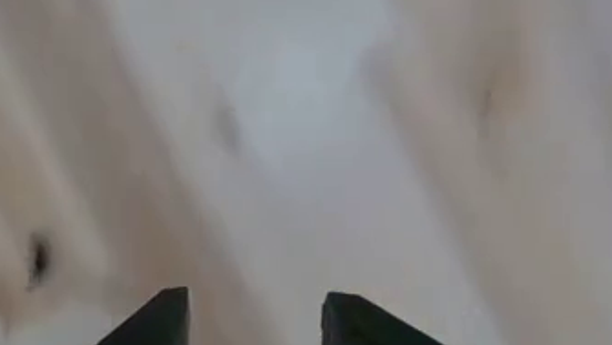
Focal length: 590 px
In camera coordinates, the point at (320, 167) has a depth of 21.4 centimeters.
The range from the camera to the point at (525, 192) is 22.7 centimeters.
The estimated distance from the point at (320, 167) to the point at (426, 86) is 4.8 centimeters.
